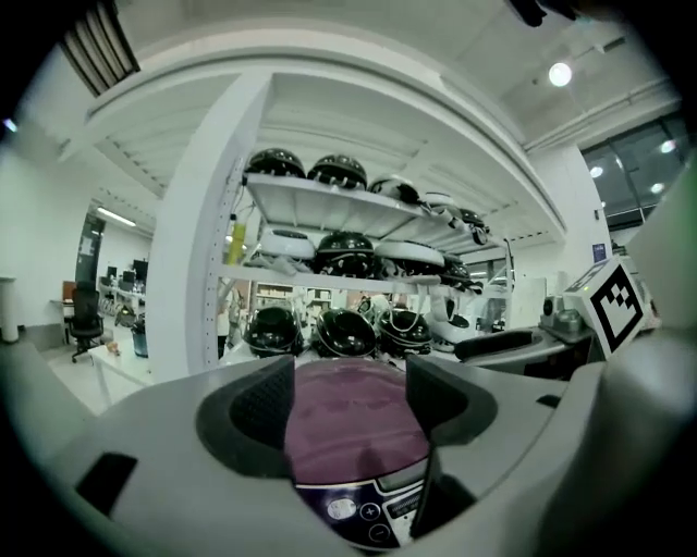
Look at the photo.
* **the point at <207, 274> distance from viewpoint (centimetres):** 54.0
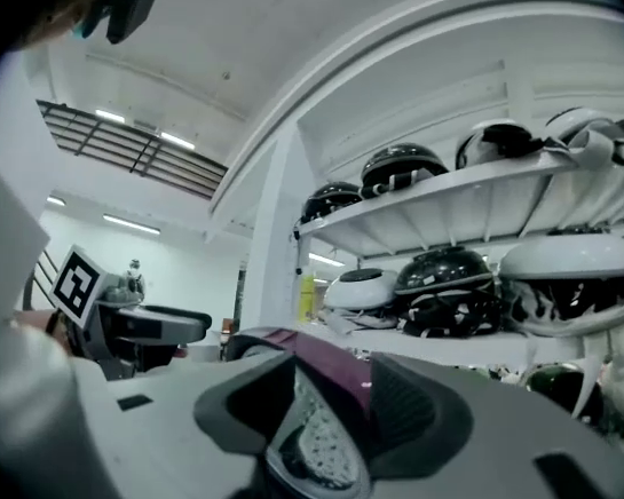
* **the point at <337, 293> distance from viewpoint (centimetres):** 57.3
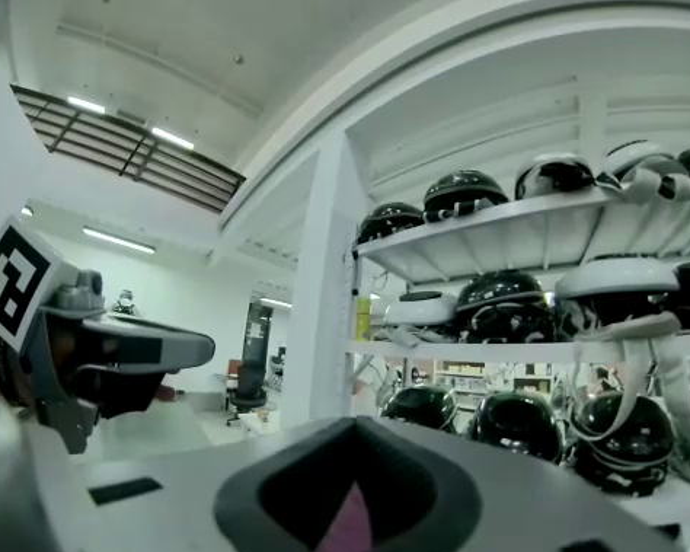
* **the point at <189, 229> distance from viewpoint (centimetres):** 275.4
